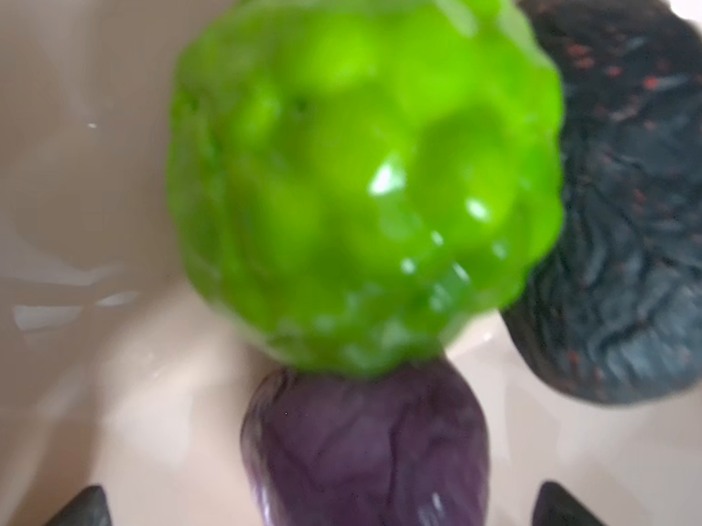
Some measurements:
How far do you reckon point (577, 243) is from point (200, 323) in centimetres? Straight line: 9.0 cm.
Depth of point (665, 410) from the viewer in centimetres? Roughly 14.5 cm.
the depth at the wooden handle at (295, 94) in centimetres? I don't see a wooden handle.
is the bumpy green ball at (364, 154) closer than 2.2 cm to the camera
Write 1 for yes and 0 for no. 0
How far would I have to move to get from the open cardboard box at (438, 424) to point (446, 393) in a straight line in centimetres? I'd need a view that shows the open cardboard box, and this one doesn't.
